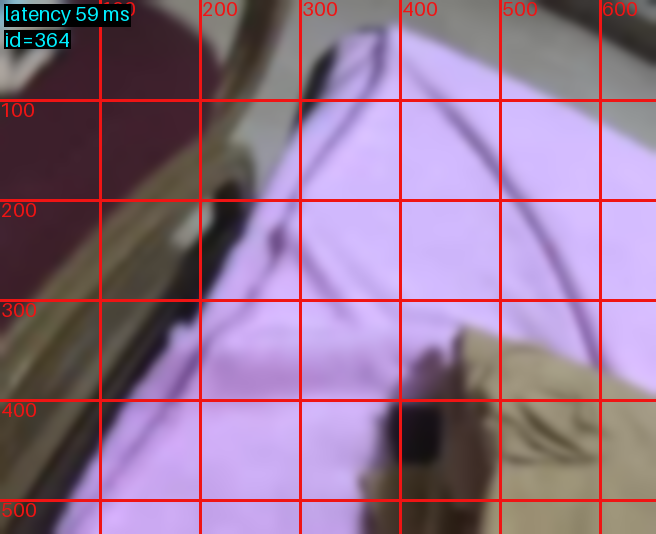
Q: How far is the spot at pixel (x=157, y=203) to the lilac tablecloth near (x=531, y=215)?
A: 234 millimeters
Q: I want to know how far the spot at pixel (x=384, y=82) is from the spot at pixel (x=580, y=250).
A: 190 millimeters
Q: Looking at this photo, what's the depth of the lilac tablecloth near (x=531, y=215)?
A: 435 millimeters
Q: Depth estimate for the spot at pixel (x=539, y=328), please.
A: 356 millimeters
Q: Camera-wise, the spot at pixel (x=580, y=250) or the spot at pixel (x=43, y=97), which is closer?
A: the spot at pixel (x=43, y=97)
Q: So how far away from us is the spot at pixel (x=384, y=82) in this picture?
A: 505 millimeters
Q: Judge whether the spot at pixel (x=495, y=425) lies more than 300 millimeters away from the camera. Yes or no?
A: no
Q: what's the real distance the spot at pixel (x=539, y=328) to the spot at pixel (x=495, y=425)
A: 126 millimeters
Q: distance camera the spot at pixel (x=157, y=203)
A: 328 millimeters
